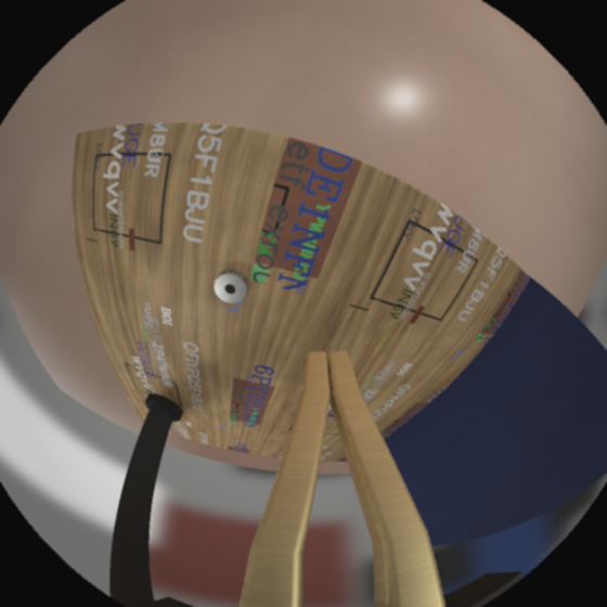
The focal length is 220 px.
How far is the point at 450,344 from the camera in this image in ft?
0.915

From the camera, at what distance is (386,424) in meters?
0.418

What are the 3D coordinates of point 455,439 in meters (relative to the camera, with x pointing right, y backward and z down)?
(0.352, -0.349, 0.314)

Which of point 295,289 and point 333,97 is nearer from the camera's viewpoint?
point 295,289

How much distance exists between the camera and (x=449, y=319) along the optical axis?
0.251 m

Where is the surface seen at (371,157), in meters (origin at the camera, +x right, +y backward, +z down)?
(0.305, -0.800, -0.657)

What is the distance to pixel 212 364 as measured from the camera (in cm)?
29.3

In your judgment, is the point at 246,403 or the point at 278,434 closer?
the point at 246,403

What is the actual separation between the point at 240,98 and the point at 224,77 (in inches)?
6.06

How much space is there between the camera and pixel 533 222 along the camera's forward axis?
34.00 inches

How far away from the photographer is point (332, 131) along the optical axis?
2.425 feet

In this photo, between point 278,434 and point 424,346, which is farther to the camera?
point 278,434

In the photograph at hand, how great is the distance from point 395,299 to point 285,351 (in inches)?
5.88

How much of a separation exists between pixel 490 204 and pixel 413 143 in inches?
24.38

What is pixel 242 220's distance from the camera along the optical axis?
18.4 cm

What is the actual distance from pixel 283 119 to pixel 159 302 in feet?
3.040

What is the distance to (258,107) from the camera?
666 millimetres
